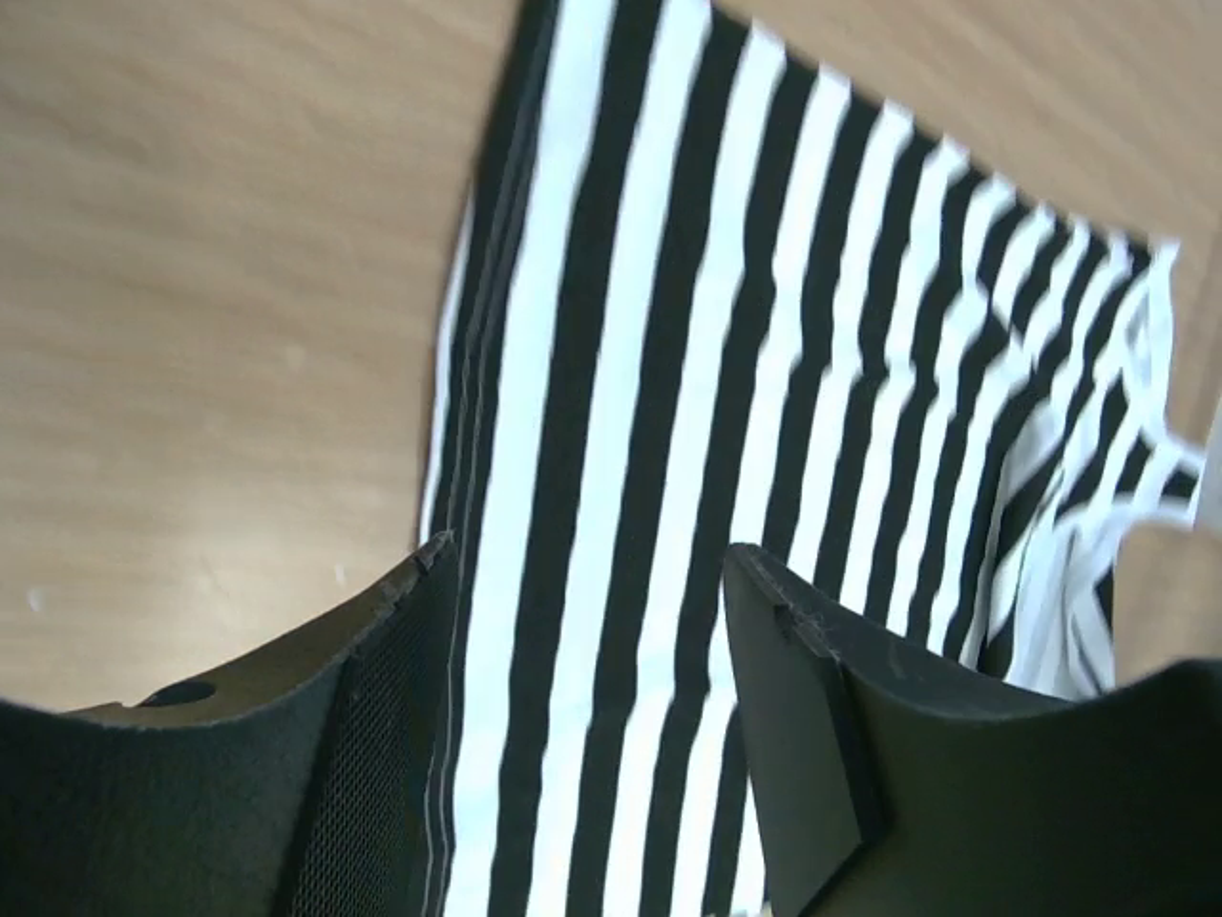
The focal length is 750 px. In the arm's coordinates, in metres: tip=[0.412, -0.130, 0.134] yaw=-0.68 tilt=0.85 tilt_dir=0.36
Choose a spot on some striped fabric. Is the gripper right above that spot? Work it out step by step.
Striped fabric: at (753, 310)
Going straight down, the gripper lands at: (419, 461)
Offset right in the image ~ 0.140 m
Offset up in the image ~ 0.051 m
Image right, in the arm's axes = (cos(yaw), sin(yaw)) = (cos(-0.68), sin(-0.68)) = (0.778, -0.629)
Image up, in the arm's axes = (-sin(yaw), cos(yaw)) = (0.629, 0.778)
Move = offset right * image right + offset up * image up = 0.140 * (0.778, -0.629) + 0.051 * (0.629, 0.778) = (0.141, -0.048) m
Target = tip + move = (0.412, -0.130) + (0.141, -0.048) = (0.553, -0.178) m
Distance to move = sqrt(0.141**2 + (-0.048)**2) = 0.149 m
Lined up (within 0.02 m)? 0.149 >= 0.02, so no
